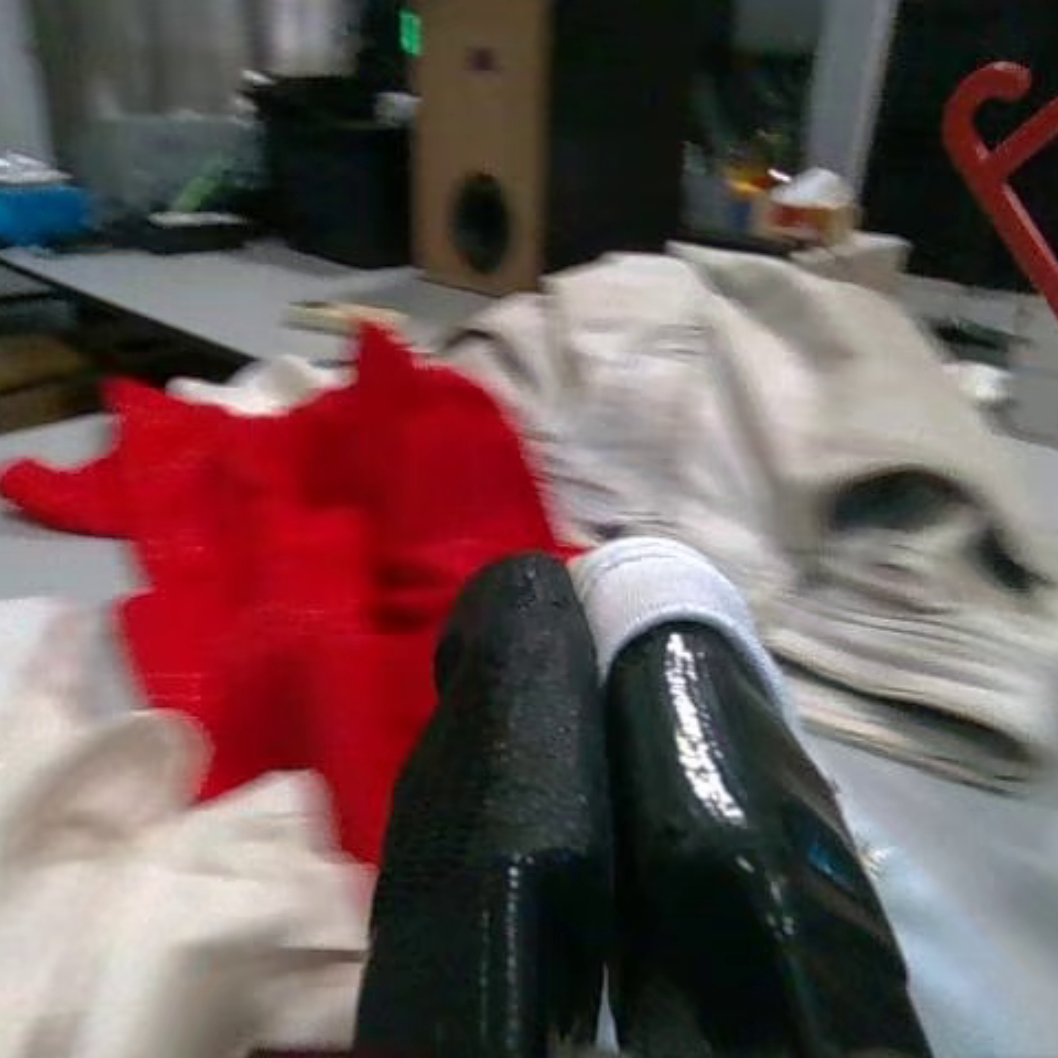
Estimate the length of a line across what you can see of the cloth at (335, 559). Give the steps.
Actual size: about 18.5 cm
Endpoints: (145, 689), (515, 438)
Apparent size = sqrt((515 - 145)^2 + (689 - 438)^2) = 447 px
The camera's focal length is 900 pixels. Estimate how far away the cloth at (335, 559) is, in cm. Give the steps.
Distance = focal length * actual size / apparent size = 900 * 18.5 / 447 = 37.2 cm
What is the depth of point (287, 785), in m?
0.24
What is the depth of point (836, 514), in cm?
39.3
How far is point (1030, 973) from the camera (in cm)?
26.0
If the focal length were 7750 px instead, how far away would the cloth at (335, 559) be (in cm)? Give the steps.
Distance = focal length * actual size / apparent size = 7750 * 18.5 / 447 = 320.7 cm
